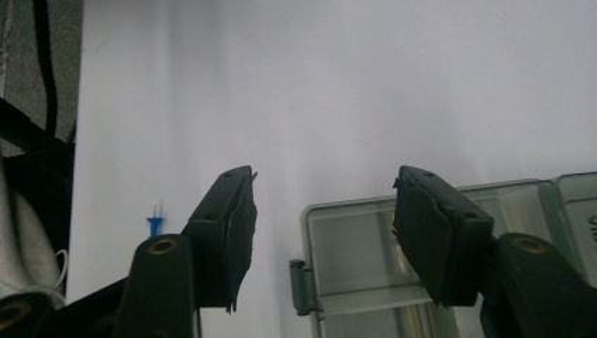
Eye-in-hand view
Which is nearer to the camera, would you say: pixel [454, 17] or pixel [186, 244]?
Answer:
Pixel [186, 244]
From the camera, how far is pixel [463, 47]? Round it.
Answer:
Around 22 cm
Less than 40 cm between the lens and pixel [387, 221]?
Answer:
Yep
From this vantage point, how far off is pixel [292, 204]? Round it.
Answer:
Around 19 cm
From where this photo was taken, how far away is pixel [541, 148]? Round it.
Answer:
Around 20 cm
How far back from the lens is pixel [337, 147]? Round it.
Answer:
Around 20 cm
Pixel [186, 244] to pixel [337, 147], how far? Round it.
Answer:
Around 15 cm
